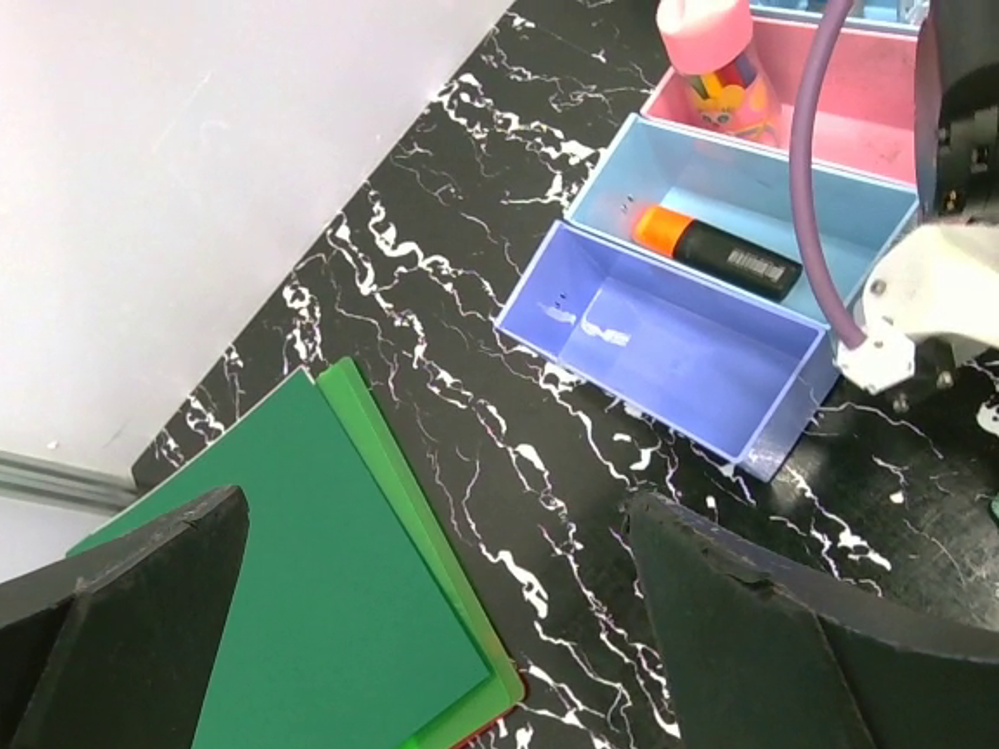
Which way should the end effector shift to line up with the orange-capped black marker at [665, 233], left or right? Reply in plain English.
The lateral correction needed for the orange-capped black marker is to the right.
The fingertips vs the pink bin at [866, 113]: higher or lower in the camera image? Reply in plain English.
The fingertips are lower in the camera image.
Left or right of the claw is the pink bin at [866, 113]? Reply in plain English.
From the hand's current position, the pink bin is to the right.
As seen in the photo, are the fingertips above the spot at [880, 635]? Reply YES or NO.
YES.
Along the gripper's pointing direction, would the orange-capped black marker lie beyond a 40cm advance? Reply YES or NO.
NO
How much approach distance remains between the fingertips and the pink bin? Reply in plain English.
Ignoring sideways offset, the pink bin is ahead of the fingertips along the tool axis by 30.7cm.
